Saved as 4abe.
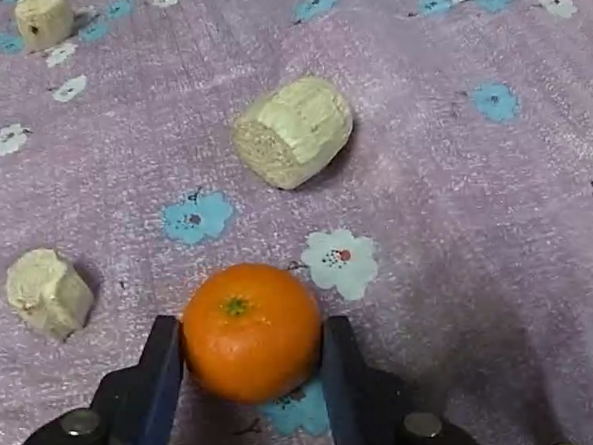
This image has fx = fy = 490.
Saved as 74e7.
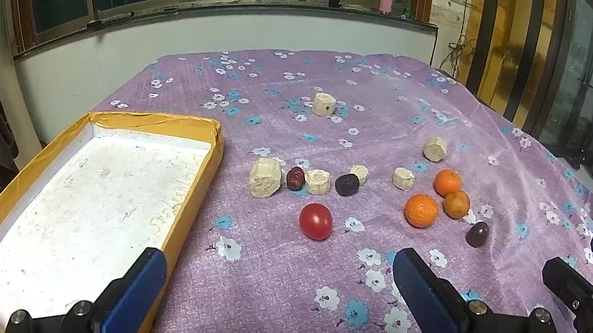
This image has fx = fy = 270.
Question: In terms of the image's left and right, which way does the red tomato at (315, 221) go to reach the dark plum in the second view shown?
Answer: right

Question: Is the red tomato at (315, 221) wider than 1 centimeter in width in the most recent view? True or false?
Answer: true

